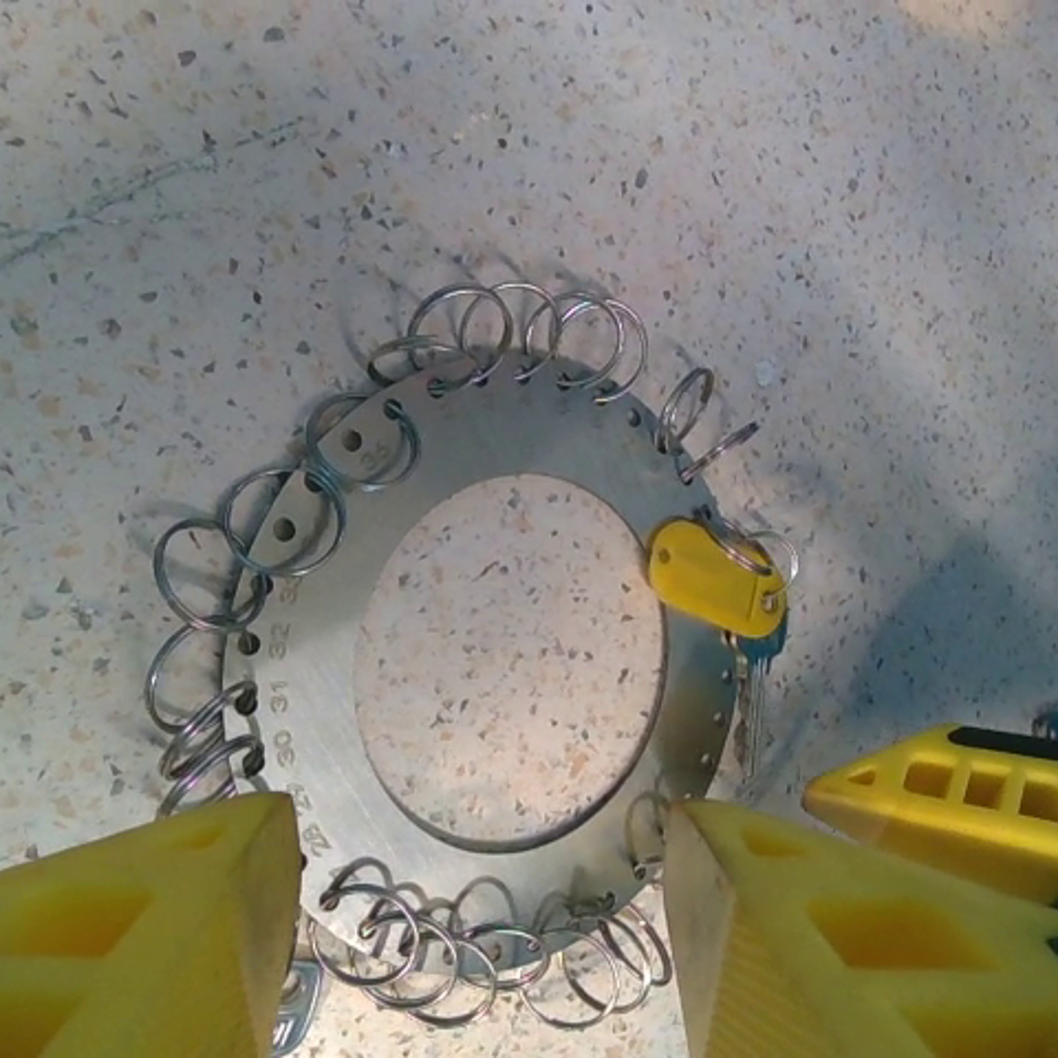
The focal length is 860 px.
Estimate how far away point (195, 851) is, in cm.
7.6
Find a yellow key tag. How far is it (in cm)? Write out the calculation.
Location: (706, 583)
Opposite edges: (703, 618), (730, 543)
Size in pixels = √((730 − 703)² + (618 − 543)²) = 80 px
Real size ≈ 2.1 cm
Distance = focal length × real size / size in pixels = 860 × 2.1 / 80 = 22.6 cm
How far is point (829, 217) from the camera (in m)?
0.252
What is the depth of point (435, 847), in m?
0.187
